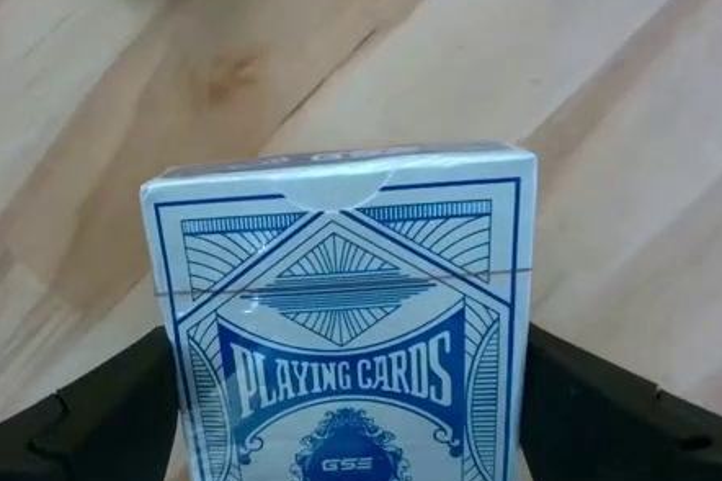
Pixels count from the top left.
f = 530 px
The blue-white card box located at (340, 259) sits 0.030 m from the gripper's fingertips.
